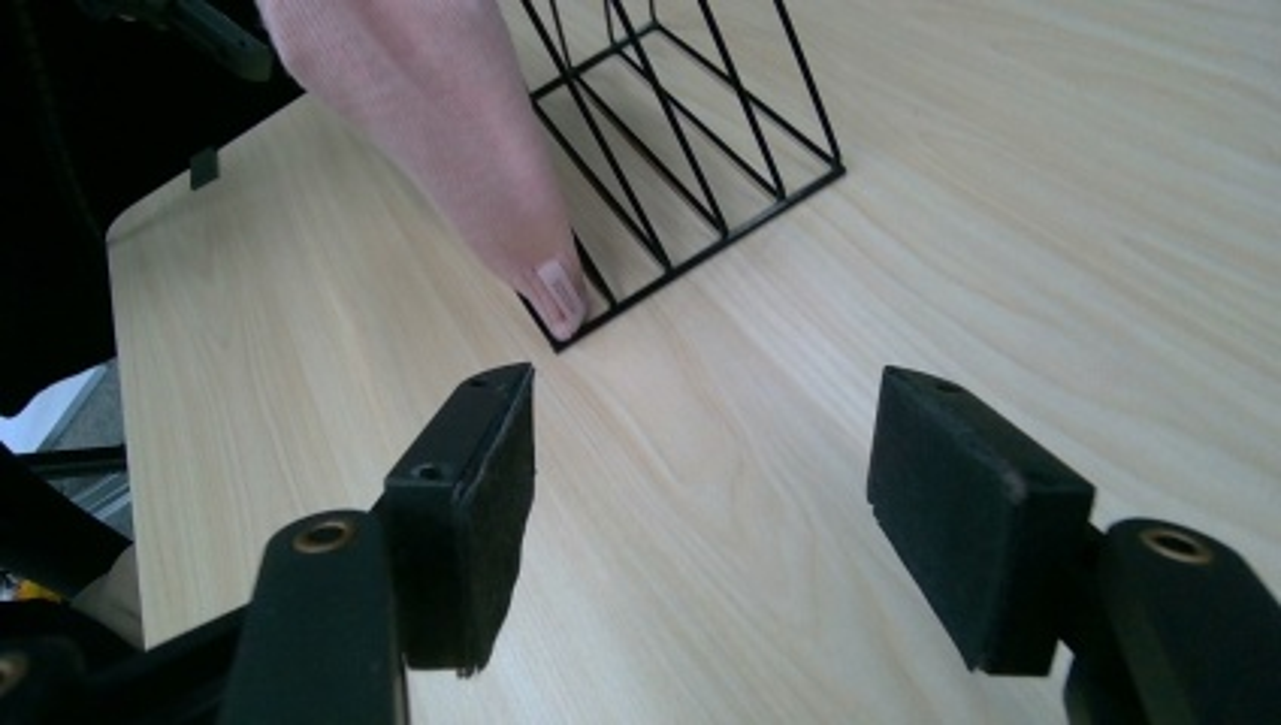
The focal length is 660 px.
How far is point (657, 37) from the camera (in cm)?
41.2
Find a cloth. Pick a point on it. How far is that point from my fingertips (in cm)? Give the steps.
Where the fingertips would meet: at (691, 400), depth ≈ 11.2 cm
Cloth: at (454, 122), depth ≈ 22.5 cm
Ahead = object depth - fingertip depth = 22.5 - 11.2 = 11.3 cm
Right of the fingertips ≈ -7.2 cm
Down from the fingertips ≈ -8.9 cm
Total distance = √(ahead² + right² + down²) = √(11.3² + (-7.2)² + (-8.9)²) = 16.1 cm
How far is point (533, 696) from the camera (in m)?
0.227
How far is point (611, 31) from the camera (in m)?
0.427
